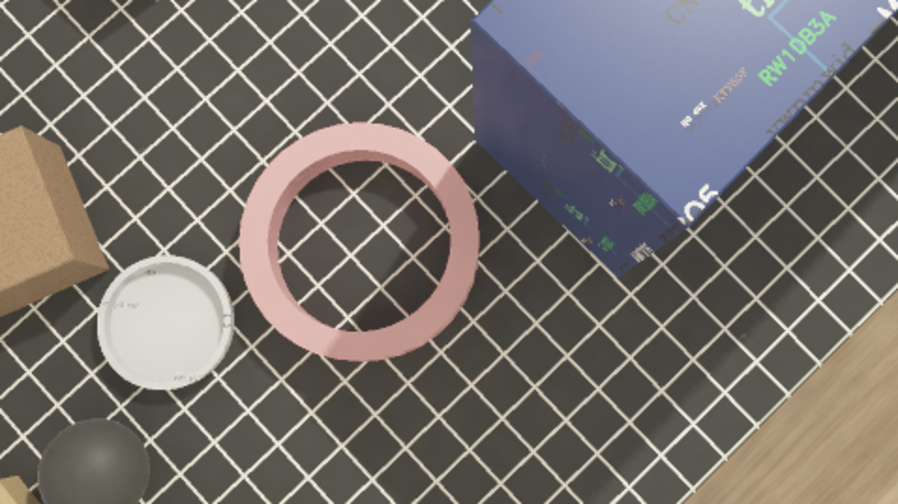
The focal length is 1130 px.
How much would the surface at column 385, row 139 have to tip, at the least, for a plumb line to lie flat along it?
90 deg
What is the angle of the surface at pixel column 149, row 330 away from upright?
90 deg
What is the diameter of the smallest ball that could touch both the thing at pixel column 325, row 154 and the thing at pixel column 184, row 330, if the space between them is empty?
1.2 centimeters
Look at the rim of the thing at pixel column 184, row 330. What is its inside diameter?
5.1 centimeters
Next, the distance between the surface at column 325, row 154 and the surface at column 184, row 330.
9.8 centimeters
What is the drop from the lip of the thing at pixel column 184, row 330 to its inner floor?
0.8 centimeters
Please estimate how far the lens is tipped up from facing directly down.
6 deg
